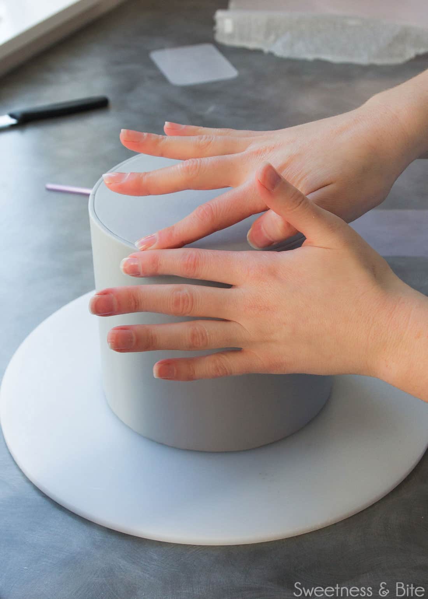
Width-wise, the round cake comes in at 11.8 cm.
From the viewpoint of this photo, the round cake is 48.0 cm away.
